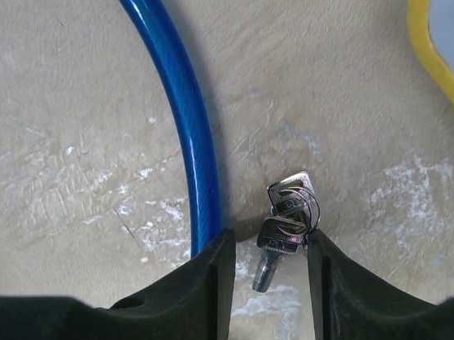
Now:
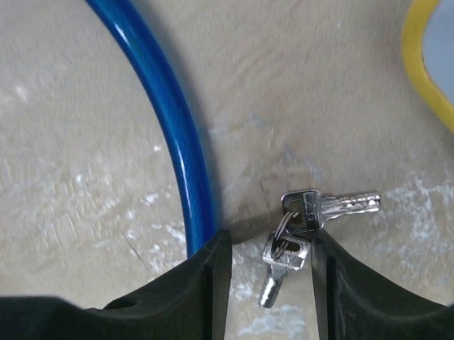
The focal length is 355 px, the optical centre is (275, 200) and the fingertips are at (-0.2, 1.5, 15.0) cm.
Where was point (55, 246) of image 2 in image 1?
[43, 221]
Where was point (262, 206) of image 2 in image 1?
[259, 182]
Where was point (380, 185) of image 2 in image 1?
[379, 163]
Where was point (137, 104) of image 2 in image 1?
[132, 73]
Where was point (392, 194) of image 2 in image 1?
[391, 172]
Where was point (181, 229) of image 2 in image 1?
[175, 206]
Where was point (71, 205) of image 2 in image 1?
[61, 178]
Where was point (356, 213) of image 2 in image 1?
[354, 191]
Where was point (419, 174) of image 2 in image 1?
[418, 152]
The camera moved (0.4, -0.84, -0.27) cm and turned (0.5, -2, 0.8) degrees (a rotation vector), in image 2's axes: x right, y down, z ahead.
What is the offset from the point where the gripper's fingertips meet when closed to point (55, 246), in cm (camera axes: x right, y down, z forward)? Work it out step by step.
Same point in image 1: (43, 221)
Lens distortion: small
Without the rotation = (43, 221) rotated by (-0.5, 2, -0.8) degrees = (60, 227)
Shift in y = 227 - 246 = -19 px
Pixels from centre = 227 - 200 = 27 px
Depth = (focal length * move down - pixels from centre * move ahead) / shift = (355 * (-0.84) - 27 * (-0.27)) / (-19) = (-298.2 - (-7.29)) / (-19) = -290.91 / (-19) = 15.3 cm
Right of the camera = (x - centre x) * depth / focal length = (55 - 275) * 15.3 / 355 = -9.5 cm
Down from the camera = (y - centre y) * depth / focal length = (246 - 200) * 15.3 / 355 = 2.0 cm
From the fingertips = (right, down, depth) - fingertips = (-9.5, 2.0, 15.3) - (-0.2, 1.5, 15.0) = (-9.3, 0.5, 0.3) cm
Is that point where the fingertips would close? no
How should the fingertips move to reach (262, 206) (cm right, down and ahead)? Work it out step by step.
Same point in image 1: (259, 182)
Lens distortion: small
Without the rotation = (259, 182) rotated by (-0.5, 2, -0.8) degrees = (271, 185)
Shift in y = 185 - 206 = -21 px
Pixels from centre = 185 - 200 = -15 px
Depth = (focal length * move down - pixels from centre * move ahead) / shift = (355 * (-0.84) - (-15) * (-0.27)) / (-21) = (-298.2 - 4.05) / (-21) = -302.25 / (-21) = 14.4 cm
Right of the camera = (x - centre x) * depth / focal length = (262 - 275) * 14.4 / 355 = -0.5 cm
Down from the camera = (y - centre y) * depth / focal length = (206 - 200) * 14.4 / 355 = 0.2 cm
From the fingertips = (right, down, depth) - fingertips = (-0.5, 0.2, 14.4) - (-0.2, 1.5, 15.0) = (-0.3, -1.3, -0.6) cm
Is that point where the fingertips would close? maybe
